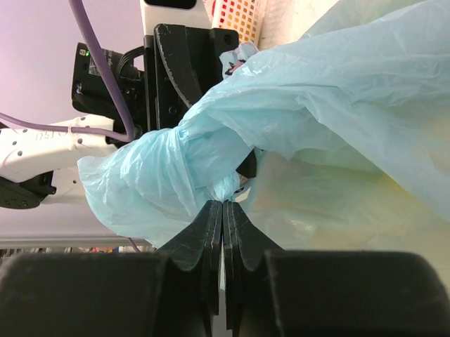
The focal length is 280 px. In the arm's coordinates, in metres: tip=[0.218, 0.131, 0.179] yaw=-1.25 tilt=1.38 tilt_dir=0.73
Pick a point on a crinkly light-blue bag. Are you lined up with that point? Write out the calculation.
Crinkly light-blue bag: pixel (350, 101)
Going straight down, the gripper lands at: (218, 202)
Offset right in the image ≈ 0.062 m
Offset up in the image ≈ 0.038 m
Image right, in the arm's axes = (cos(yaw), sin(yaw)) = (cos(-1.25), sin(-1.25)) = (0.315, -0.949)
Image up, in the arm's axes = (-sin(yaw), cos(yaw)) = (0.949, 0.315)
Move = offset right × image right + offset up × image up = 0.062 × (0.315, -0.949) + 0.038 × (0.949, 0.315) = (0.056, -0.047) m
New position = tip + move = (0.218, 0.131) + (0.056, -0.047) = (0.274, 0.084) m
Distance to move = √(0.056² + (-0.047)²) = 0.073 m
Lined up (within 0.02 m)? 0.073 ≥ 0.02, so no
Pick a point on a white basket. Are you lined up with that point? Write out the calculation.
White basket: pixel (241, 15)
Going straight down, the gripper lands at: (218, 202)
Offset right in the image ≈ -0.186 m, after correcting for the viewing angle (in raw pixels, the point is right of the landing spot)
Offset up in the image ≈ 0.336 m
Image right, in the arm's axes = (cos(yaw), sin(yaw)) = (cos(-1.25), sin(-1.25)) = (0.315, -0.949)
Image up, in the arm's axes = (-sin(yaw), cos(yaw)) = (0.949, 0.315)
Move = offset right × image right + offset up × image up = -0.186 × (0.315, -0.949) + 0.336 × (0.949, 0.315) = (0.260, 0.282) m
New position = tip + move = (0.218, 0.131) + (0.260, 0.282) = (0.478, 0.413) m
Distance to move = √(0.260² + 0.282²) = 0.384 m
Lined up (within 0.02 m)? 0.384 ≥ 0.02, so no
